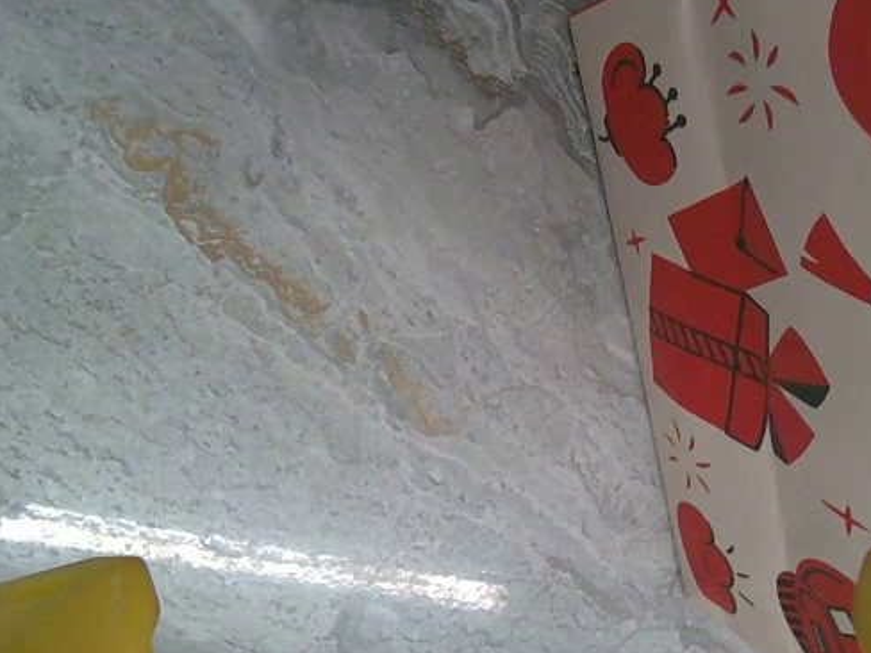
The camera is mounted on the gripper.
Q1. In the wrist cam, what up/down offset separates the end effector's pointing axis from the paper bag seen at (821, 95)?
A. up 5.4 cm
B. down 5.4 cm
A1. A. up 5.4 cm

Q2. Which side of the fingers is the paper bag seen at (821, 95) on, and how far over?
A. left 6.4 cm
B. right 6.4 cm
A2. B. right 6.4 cm

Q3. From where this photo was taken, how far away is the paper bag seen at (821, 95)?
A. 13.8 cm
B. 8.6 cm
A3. A. 13.8 cm

